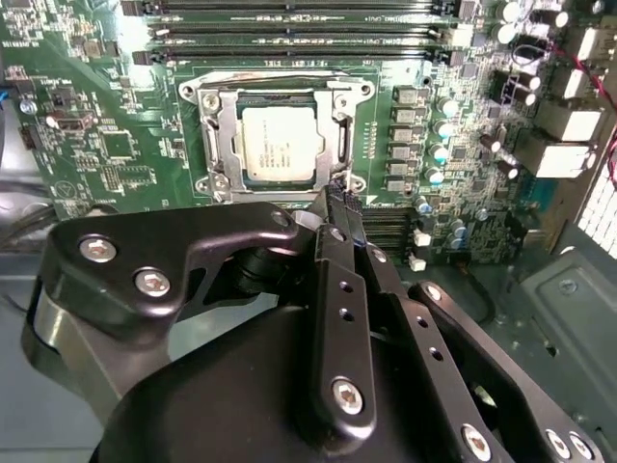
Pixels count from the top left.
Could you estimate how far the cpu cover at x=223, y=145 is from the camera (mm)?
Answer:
210 mm.
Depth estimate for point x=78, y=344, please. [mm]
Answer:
65 mm.
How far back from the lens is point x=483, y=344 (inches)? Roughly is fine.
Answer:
4 in.
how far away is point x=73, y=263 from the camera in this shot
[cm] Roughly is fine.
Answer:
6 cm.
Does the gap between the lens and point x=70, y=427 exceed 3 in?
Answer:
Yes.
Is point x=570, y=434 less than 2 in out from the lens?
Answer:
No.
